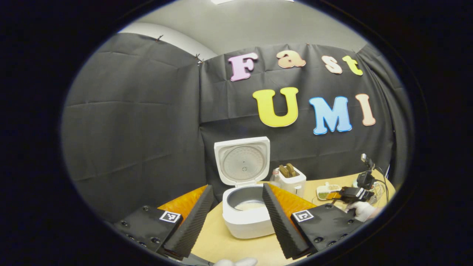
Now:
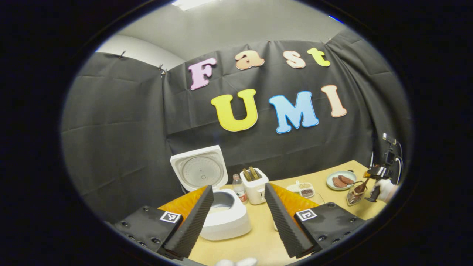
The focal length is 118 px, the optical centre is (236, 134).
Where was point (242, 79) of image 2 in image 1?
[284, 77]
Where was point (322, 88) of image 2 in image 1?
[356, 96]
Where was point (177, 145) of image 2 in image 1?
[210, 134]
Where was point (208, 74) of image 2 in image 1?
[250, 67]
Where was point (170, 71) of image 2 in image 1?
[208, 61]
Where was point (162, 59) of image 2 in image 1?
[195, 50]
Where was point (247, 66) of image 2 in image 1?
[289, 65]
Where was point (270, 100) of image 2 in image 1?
[310, 101]
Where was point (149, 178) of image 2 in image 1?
[174, 166]
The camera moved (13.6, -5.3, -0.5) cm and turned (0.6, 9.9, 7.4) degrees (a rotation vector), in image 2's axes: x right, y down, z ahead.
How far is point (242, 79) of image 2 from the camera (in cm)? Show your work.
In image 1: (284, 77)
Lens distortion: too large to triangulate
Depth ≈ 87.3 cm
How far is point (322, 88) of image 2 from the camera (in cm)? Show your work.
In image 1: (356, 96)
Lens distortion: too large to triangulate
Depth ≈ 67.1 cm
